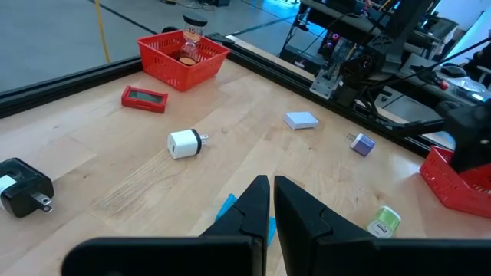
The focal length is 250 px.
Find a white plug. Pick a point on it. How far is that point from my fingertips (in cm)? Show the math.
Where the fingertips would meet: pixel (270, 184), depth ≈ 11.0 cm
White plug: pixel (186, 141), depth ≈ 30.7 cm
Forward = object depth - fingertip depth = 30.7 - 11.0 = 19.7 cm
Right of the fingertips ≈ -8.5 cm
Down from the fingertips ≈ -1.9 cm
Distance = √(forward² + right² + down²) = √(19.7² + (-8.5)² + (-1.9)²) = 21.5 cm
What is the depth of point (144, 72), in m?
0.451
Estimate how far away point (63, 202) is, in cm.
23.1
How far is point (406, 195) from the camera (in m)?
0.414
